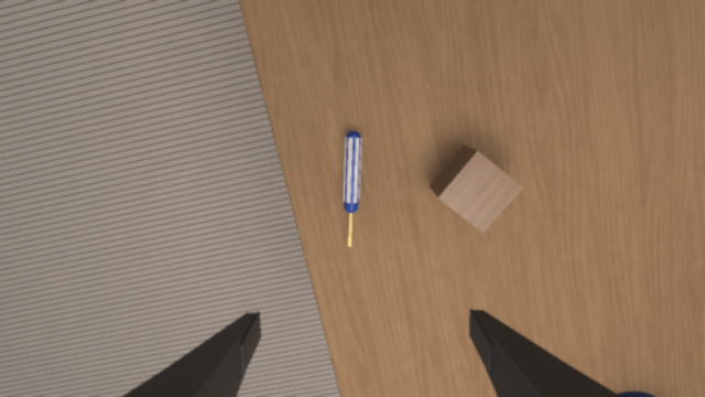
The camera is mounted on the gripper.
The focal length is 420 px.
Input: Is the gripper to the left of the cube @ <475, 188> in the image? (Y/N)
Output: Y.
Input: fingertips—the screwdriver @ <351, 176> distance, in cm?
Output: Around 20.3 cm.
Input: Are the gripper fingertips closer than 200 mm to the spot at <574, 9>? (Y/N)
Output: N.
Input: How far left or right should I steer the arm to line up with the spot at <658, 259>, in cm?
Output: 26.2 cm to the right.
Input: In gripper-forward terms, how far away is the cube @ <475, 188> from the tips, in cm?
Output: Around 16.7 cm.
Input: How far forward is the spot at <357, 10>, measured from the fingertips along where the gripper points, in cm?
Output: Around 20.6 cm.
